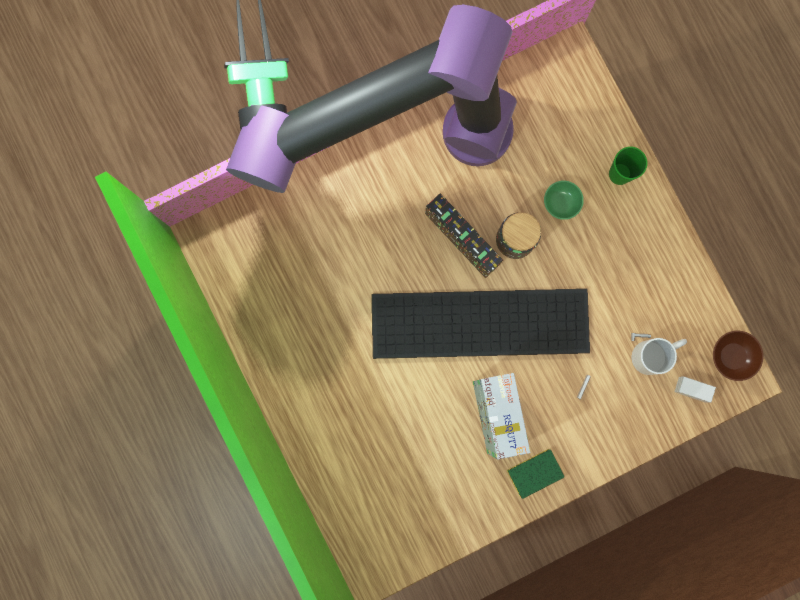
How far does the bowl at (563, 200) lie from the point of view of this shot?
Somewhere near 2.23 metres.

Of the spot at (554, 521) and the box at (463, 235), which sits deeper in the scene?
The spot at (554, 521) is further.

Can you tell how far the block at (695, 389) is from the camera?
2.16 metres.

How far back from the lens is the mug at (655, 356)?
It's roughly 2.20 metres from the lens.

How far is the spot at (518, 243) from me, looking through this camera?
It's about 2.11 metres away.

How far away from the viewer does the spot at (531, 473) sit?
Roughly 2.16 metres from the viewpoint.

